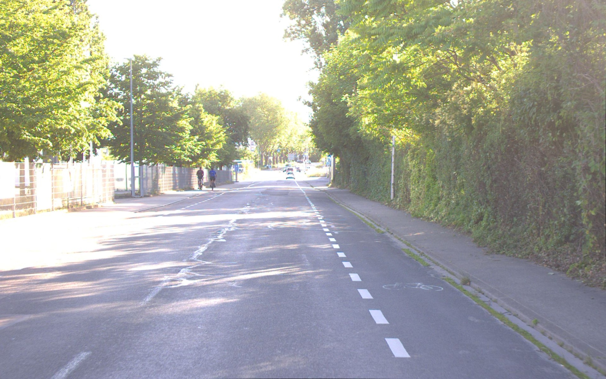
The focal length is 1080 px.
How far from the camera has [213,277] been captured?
14.6 m

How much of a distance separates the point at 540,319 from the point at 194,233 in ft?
43.5

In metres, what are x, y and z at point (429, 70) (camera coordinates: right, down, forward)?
(2.66, -2.37, 22.35)

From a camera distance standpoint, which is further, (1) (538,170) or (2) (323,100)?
(2) (323,100)

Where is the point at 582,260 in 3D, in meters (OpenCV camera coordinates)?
(3.99, 1.04, 15.30)

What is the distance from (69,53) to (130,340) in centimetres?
2264

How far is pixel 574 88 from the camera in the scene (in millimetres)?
15317

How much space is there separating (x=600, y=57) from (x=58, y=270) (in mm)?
8337

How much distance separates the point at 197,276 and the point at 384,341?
18.5 ft

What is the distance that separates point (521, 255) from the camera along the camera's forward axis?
17.4 metres

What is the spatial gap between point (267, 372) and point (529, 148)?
515 inches

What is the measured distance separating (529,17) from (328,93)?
1576 inches

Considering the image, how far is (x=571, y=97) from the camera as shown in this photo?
1705cm

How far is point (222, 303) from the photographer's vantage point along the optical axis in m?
11.7

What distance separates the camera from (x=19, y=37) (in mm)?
29444

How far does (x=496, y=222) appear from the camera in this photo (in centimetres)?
2245

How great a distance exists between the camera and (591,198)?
47.5 ft

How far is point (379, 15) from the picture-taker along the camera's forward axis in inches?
947

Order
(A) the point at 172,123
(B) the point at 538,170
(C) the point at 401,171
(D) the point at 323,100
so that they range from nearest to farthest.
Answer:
(B) the point at 538,170, (C) the point at 401,171, (D) the point at 323,100, (A) the point at 172,123

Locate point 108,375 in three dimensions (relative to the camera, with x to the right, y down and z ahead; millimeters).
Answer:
(-1383, 1349, 7758)

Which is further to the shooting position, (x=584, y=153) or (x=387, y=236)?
(x=387, y=236)

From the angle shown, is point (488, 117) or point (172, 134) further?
point (172, 134)

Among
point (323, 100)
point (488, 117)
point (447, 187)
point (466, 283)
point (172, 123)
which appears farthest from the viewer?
point (172, 123)
